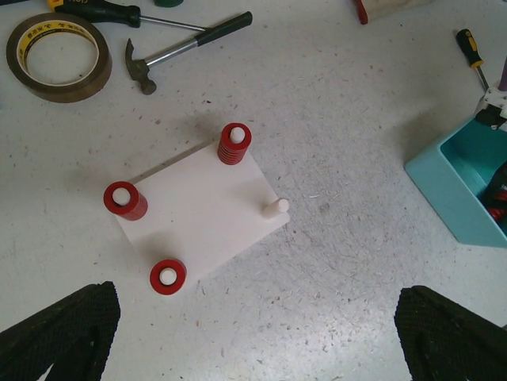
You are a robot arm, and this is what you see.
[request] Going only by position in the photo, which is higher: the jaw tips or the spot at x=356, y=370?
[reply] the jaw tips
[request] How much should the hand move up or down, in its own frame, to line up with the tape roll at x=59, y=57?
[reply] up by 0.062 m
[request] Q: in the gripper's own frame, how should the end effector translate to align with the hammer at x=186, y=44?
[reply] left by 0.092 m, up by 0.075 m
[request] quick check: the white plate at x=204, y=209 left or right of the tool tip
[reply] left
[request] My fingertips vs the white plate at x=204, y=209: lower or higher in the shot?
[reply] lower
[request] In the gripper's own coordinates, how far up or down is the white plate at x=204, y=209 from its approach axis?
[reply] down by 0.087 m
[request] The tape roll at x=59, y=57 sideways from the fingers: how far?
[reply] left by 0.230 m
